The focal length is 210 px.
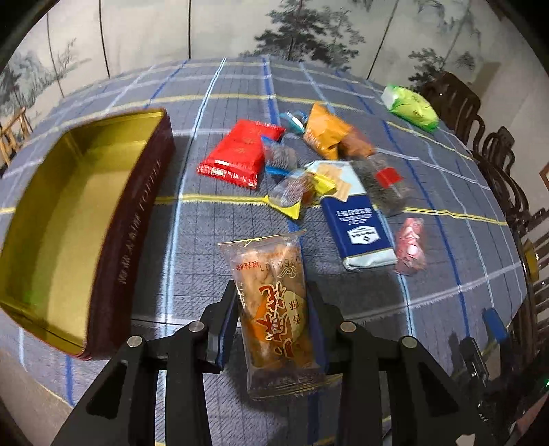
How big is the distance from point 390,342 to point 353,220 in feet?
0.412

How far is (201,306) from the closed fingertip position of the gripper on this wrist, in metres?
0.056

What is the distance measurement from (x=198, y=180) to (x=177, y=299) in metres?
0.115

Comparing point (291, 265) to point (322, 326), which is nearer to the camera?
point (322, 326)

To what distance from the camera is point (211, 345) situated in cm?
6.8

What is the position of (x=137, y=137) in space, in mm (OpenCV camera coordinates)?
(-167, -118, 200)

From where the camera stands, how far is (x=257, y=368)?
3.73 inches

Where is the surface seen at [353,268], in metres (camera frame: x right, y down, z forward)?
(0.064, 0.028, 0.161)

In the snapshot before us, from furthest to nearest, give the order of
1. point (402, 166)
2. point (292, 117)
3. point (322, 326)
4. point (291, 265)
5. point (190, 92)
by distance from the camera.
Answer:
point (190, 92) → point (402, 166) → point (292, 117) → point (291, 265) → point (322, 326)

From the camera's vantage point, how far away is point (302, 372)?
92mm

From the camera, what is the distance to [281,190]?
18.2 cm

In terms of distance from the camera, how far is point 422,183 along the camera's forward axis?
0.831 feet

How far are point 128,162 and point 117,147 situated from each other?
0.044m

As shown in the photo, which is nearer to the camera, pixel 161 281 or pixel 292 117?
pixel 161 281

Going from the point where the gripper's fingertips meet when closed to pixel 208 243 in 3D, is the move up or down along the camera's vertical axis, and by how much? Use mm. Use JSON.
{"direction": "up", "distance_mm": 27}

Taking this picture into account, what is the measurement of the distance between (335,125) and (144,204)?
0.208m

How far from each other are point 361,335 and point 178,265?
0.449 feet

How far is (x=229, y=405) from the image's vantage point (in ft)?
0.355

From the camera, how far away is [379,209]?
0.210m

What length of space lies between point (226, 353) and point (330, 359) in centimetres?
3.9

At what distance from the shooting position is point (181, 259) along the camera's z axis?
0.155 metres

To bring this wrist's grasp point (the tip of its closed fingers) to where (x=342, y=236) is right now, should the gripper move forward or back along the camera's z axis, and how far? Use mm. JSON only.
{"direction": "forward", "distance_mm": 37}

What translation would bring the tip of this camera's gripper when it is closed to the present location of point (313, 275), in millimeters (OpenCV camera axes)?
(32, -1, 33)

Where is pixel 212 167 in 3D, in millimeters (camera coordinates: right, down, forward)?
(-59, -63, 192)

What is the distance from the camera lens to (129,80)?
0.327 meters

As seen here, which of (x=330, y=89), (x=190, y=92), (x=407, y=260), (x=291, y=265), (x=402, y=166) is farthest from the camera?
(x=330, y=89)

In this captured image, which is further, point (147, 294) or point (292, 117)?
point (292, 117)
